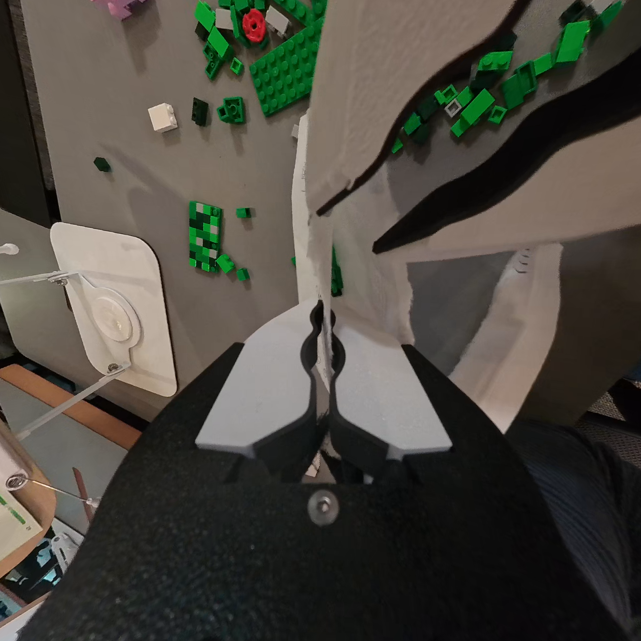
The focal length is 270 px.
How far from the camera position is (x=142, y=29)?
0.217 m

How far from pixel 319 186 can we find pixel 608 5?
21.6cm

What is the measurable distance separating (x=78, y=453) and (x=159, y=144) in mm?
521

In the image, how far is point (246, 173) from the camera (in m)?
0.236

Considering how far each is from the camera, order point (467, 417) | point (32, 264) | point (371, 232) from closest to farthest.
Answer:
point (467, 417) → point (371, 232) → point (32, 264)

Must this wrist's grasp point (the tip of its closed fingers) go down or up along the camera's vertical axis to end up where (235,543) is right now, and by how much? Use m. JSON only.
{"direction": "down", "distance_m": 0.047}

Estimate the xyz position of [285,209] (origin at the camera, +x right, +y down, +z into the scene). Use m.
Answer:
(-0.031, -0.098, 0.238)

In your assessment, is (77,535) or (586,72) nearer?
(586,72)

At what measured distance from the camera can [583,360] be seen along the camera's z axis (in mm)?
209

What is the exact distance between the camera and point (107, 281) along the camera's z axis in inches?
13.33

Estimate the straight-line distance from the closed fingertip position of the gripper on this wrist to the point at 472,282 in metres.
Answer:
0.140

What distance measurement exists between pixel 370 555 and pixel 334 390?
0.128 feet

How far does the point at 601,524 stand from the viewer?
180mm

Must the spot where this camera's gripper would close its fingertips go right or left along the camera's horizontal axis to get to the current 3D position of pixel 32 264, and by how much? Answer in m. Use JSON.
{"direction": "left", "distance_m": 0.404}

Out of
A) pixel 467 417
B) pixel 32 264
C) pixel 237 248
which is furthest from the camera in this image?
pixel 32 264

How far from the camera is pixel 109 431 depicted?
41.6 centimetres

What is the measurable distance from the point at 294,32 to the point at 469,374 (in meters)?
0.251

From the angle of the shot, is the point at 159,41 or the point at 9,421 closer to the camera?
the point at 159,41

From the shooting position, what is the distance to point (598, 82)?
45 mm

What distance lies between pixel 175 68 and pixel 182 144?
0.053 metres

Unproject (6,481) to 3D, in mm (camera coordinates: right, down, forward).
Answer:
(-266, 136, 228)

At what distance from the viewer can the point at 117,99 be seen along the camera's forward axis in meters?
0.246

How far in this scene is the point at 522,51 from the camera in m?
0.158

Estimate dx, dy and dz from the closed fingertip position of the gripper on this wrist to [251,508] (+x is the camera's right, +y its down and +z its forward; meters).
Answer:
(-0.013, 0.044, -0.095)

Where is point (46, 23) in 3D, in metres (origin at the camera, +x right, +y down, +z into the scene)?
(-0.243, -0.264, 0.239)

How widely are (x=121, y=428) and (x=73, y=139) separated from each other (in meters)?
0.390

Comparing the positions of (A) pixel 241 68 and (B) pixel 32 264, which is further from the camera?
(B) pixel 32 264
